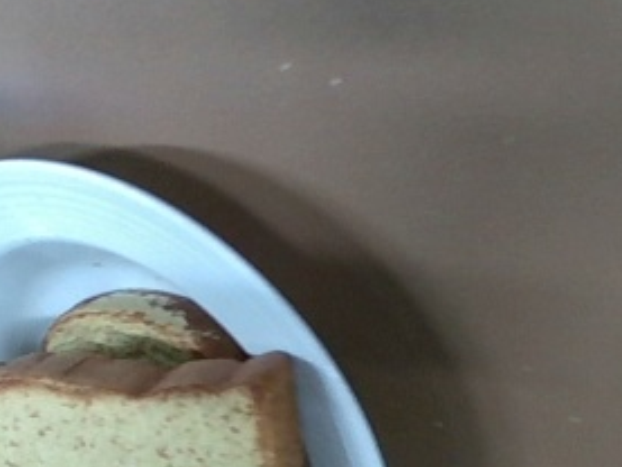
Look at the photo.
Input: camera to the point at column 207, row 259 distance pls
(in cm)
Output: 25.1 cm
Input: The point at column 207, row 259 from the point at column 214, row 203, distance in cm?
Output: 3.8 cm
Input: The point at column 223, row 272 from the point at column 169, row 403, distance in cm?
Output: 4.1 cm
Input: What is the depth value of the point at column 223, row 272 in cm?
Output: 25.0 cm
